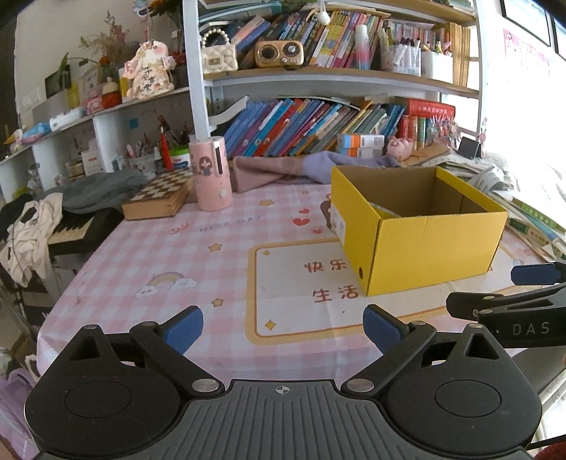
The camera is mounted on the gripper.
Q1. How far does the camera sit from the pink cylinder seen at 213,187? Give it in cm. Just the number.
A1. 57.9

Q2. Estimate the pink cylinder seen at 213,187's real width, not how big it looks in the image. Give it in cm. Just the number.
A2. 7.6

